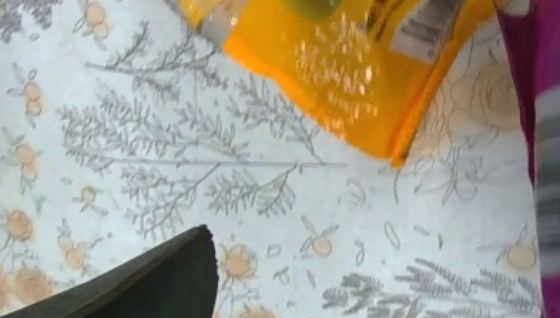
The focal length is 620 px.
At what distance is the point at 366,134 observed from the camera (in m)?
0.205

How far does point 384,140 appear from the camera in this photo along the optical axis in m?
0.207

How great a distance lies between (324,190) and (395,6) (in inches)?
4.42

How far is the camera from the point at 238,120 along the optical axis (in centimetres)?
28.3

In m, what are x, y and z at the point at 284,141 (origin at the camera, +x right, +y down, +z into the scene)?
(0.003, -0.007, 0.275)

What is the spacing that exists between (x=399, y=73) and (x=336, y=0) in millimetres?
31

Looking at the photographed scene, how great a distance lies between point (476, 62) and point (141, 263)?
154 mm

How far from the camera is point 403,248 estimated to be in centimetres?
26.1

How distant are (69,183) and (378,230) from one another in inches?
6.71

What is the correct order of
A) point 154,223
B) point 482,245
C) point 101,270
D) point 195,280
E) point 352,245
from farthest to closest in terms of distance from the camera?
point 101,270, point 154,223, point 352,245, point 482,245, point 195,280

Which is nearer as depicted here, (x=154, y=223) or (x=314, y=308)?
(x=314, y=308)

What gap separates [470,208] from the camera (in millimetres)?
242

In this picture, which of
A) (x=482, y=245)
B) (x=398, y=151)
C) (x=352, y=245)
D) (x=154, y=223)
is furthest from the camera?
(x=154, y=223)

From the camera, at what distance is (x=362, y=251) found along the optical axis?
0.890 ft

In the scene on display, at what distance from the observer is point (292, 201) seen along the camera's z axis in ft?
0.924

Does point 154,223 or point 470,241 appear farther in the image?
point 154,223

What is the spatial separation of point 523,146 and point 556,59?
79 mm

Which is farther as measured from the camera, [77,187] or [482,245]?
[77,187]

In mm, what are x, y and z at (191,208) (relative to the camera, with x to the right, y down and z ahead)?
(-41, 24, 310)

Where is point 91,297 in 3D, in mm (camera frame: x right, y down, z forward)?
(-29, 22, 105)

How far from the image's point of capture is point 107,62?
0.309m

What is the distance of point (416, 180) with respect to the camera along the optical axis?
25.0 cm

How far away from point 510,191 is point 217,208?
13.9 centimetres
